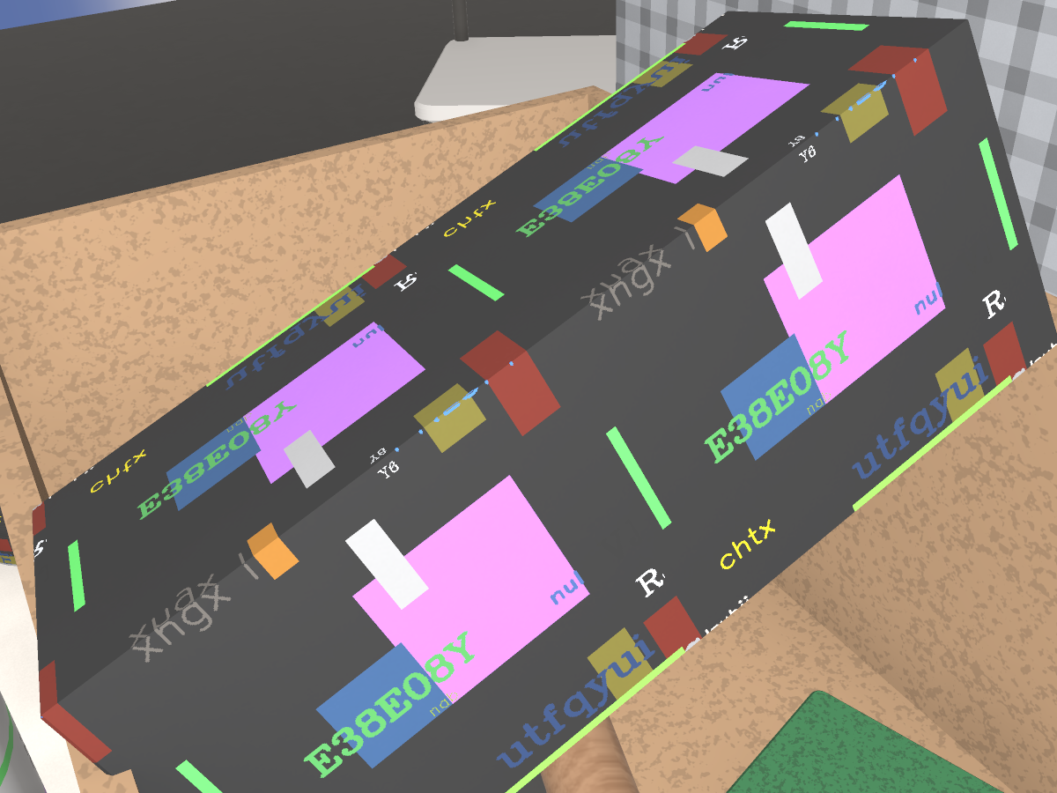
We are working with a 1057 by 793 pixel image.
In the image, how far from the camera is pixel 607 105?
25.1 cm

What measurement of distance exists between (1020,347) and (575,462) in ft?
0.348

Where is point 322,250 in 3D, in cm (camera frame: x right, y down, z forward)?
(-8.0, -5.7, 41.8)

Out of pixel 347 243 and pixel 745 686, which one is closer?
pixel 745 686

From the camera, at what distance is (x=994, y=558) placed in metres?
0.330

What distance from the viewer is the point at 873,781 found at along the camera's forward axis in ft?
1.059

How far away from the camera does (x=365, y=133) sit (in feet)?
9.994

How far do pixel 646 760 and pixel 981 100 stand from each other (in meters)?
0.251

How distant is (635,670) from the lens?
0.214m

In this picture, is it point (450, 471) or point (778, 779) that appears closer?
point (450, 471)

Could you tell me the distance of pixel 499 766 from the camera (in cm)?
20.8

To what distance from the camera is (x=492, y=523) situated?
0.620ft

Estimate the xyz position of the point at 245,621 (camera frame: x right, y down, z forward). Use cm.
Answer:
(-4.6, 3.7, 17.5)

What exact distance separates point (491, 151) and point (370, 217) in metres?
0.057

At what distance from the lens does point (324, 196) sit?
408mm

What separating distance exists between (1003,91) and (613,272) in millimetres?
436

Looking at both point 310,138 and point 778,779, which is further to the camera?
point 310,138
